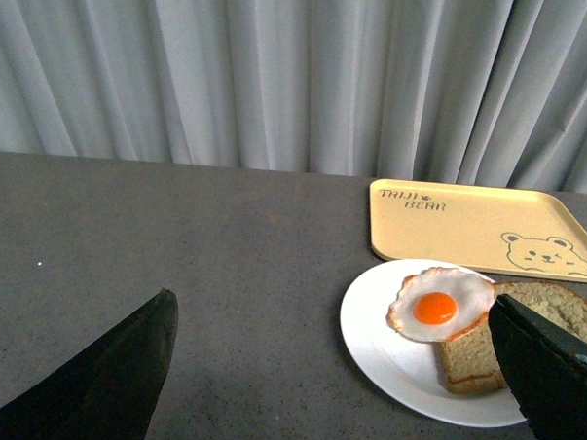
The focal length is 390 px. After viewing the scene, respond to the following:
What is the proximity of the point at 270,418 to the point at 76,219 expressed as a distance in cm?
45.0

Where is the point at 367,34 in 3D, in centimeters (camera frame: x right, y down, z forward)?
(11.3, -28.3, 59.2)

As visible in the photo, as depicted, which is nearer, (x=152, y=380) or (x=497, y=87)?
(x=152, y=380)

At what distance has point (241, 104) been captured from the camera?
0.670m

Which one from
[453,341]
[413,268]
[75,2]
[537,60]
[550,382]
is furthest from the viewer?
[75,2]

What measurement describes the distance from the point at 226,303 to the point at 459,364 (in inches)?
9.65

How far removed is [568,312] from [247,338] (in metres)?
0.295

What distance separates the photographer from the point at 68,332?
1.313 feet

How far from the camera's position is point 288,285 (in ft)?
1.517

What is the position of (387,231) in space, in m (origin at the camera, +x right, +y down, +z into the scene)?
(0.136, 0.016, 0.560)

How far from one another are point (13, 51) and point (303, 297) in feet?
2.130

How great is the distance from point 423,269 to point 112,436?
1.365ft

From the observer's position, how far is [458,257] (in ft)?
1.666

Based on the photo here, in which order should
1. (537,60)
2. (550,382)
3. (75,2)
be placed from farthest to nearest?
(75,2) → (537,60) → (550,382)

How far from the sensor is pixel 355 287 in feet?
1.364

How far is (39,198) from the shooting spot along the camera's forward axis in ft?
2.161

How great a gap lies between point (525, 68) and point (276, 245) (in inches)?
17.45

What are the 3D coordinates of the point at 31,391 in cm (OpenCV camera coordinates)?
(-4.4, 2.9, 6.5)

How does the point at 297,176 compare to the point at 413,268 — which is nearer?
the point at 413,268

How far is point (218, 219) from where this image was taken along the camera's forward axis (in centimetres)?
59.4

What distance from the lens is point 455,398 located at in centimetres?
32.7

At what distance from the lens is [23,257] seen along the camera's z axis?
513mm
